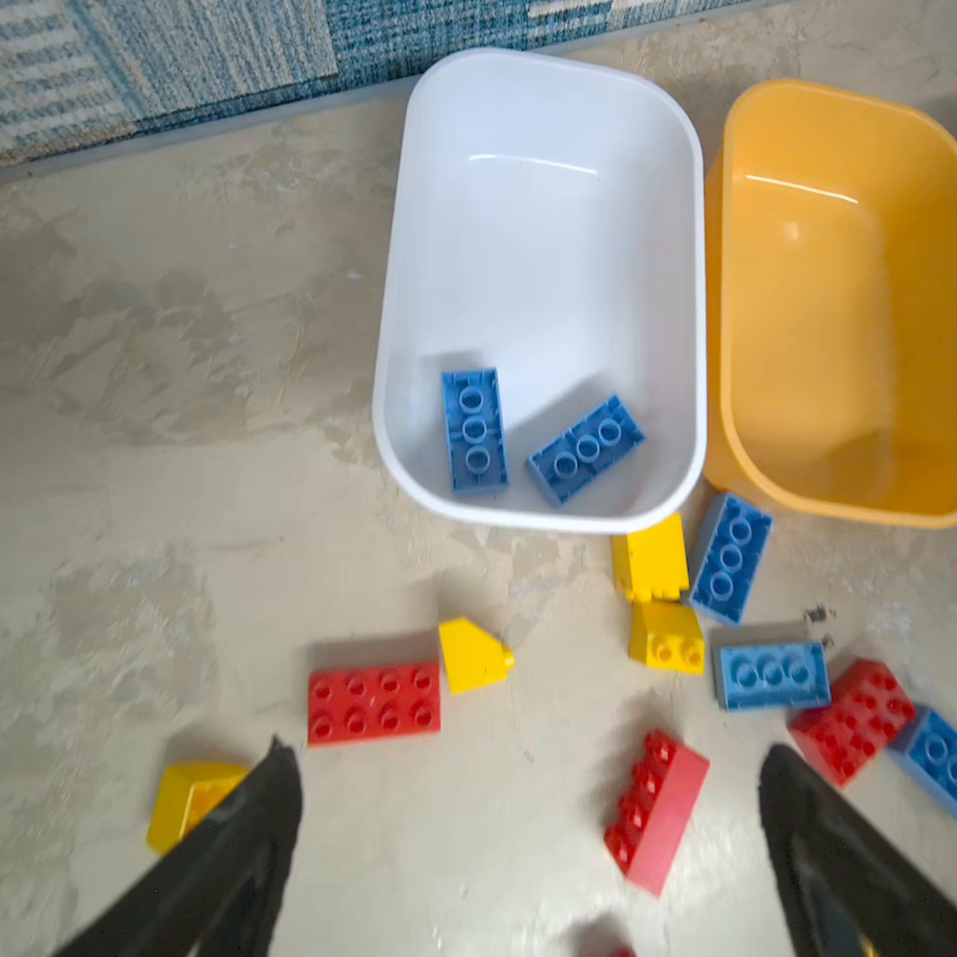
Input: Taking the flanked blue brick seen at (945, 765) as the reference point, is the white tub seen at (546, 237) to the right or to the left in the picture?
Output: left
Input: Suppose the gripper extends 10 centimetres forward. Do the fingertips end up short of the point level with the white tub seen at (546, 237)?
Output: yes
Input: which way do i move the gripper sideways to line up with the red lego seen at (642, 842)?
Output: right
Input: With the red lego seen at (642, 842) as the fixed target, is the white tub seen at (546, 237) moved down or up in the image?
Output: down
